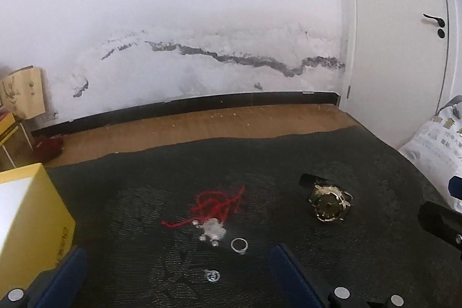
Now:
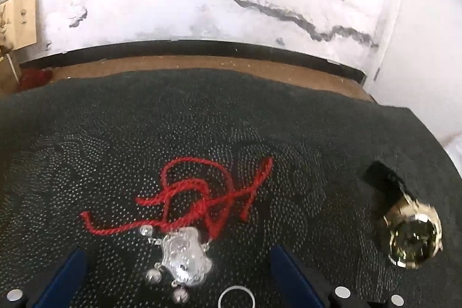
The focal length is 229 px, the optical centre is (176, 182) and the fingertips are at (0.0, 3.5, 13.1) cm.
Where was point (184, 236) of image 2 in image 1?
[212, 221]
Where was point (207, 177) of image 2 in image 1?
[217, 197]
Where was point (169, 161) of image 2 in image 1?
[198, 194]
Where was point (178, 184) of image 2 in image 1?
[205, 201]
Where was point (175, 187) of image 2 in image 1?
[204, 202]
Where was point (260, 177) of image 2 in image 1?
[242, 195]
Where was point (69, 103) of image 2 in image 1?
[128, 171]
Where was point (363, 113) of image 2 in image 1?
[309, 145]
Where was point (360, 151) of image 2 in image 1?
[301, 171]
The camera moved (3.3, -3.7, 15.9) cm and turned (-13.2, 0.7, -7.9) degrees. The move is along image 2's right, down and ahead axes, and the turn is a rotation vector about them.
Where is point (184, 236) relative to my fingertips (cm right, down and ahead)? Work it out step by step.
In image 1: (212, 221)
Lens distortion: small
With the camera's turn undone = (212, 221) rotated by (13.2, -0.7, 7.9) degrees = (207, 172)
Disparity in y = 172 - 236 = -64 px
Pixels from centre = 172 - 182 = -10 px
Depth = (focal length * move down - pixels from centre * move ahead) / disparity = (229 * (-3.7) - (-10) * 15.9) / (-64) = (-847.3 - (-159)) / (-64) = -688.3 / (-64) = 10.8 cm
Right of the camera = (x - centre x) * depth / focal length = (184 - 176) * 10.8 / 229 = 0.4 cm
Down from the camera = (y - centre y) * depth / focal length = (236 - 182) * 10.8 / 229 = 2.5 cm
Offset = (right, down, depth) - fingertips = (0.4, 2.5, 10.8) - (0.0, 3.5, 13.1) = (0.4, -1.0, -2.3) cm
If I closed now, would that point be between the fingertips? maybe
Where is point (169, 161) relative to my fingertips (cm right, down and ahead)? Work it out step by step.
In image 1: (198, 194)
Lens distortion: small
With the camera's turn undone = (198, 194) rotated by (13.2, -0.7, 7.9) degrees = (197, 144)
Disparity in x = 197 - 169 = 28 px
Pixels from centre = 197 - 176 = 21 px
Depth = (focal length * move right - pixels from centre * move ahead) / disparity = (229 * 3.3 - 21 * 15.9) / 28 = (755.7 - 333.9) / 28 = 421.8 / 28 = 15.1 cm
Right of the camera = (x - centre x) * depth / focal length = (169 - 176) * 15.1 / 229 = -0.5 cm
Down from the camera = (y - centre y) * depth / focal length = (161 - 182) * 15.1 / 229 = -1.4 cm
Offset = (right, down, depth) - fingertips = (-0.5, -1.4, 15.1) - (0.0, 3.5, 13.1) = (-0.5, -4.9, 2.0) cm
If I closed now, would that point be between the fingertips? no
